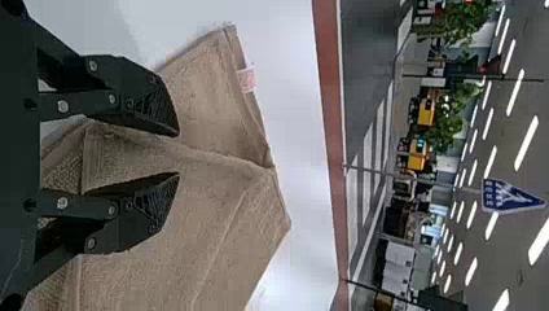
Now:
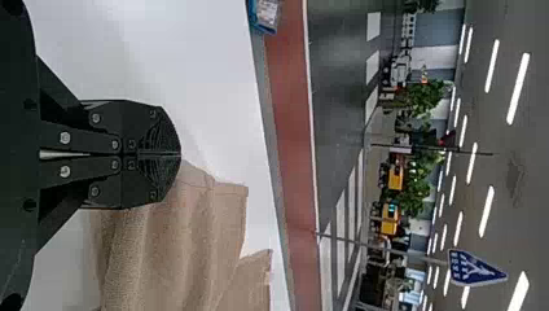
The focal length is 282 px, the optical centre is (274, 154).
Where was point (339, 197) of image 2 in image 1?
[367, 131]
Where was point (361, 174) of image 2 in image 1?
[390, 108]
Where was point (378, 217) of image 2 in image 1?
[406, 152]
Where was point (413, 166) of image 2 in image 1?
[446, 100]
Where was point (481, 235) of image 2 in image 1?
[516, 168]
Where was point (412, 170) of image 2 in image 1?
[444, 104]
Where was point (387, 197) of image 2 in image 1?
[415, 134]
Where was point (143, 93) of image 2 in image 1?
out of view
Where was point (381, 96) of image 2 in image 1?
[415, 21]
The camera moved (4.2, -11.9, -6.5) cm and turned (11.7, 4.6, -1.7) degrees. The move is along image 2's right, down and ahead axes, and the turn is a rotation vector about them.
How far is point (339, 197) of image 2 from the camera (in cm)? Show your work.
Match in image 1: (367, 131)
Lens distortion: small
Without the rotation = (367, 131) rotated by (-11.7, -4.6, 1.7) degrees = (343, 191)
Disparity in y = 191 - 197 = -6 px, too small to triangulate
Depth ≈ 492.4 cm
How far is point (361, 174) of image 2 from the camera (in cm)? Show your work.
Match in image 1: (390, 108)
Lens distortion: small
Without the rotation = (390, 108) rotated by (-11.7, -4.6, 1.7) degrees = (364, 169)
Disparity in y = 169 - 174 = -5 px, too small to triangulate
Depth ≈ 660.0 cm
